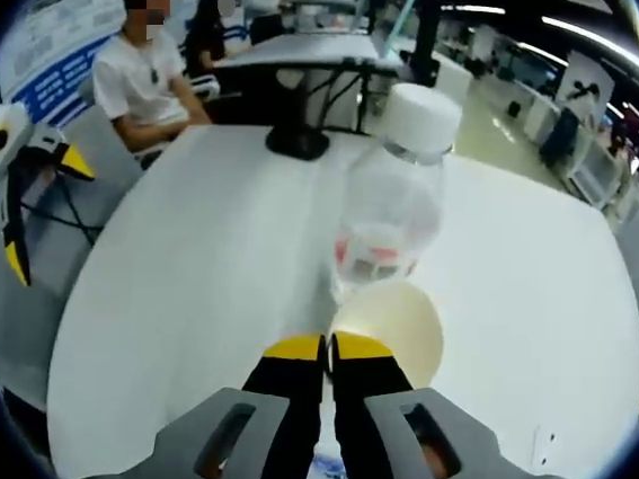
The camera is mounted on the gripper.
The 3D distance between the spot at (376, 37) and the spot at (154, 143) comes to 691 mm.
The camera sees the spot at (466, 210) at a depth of 289 mm.
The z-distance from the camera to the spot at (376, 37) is 297 mm.
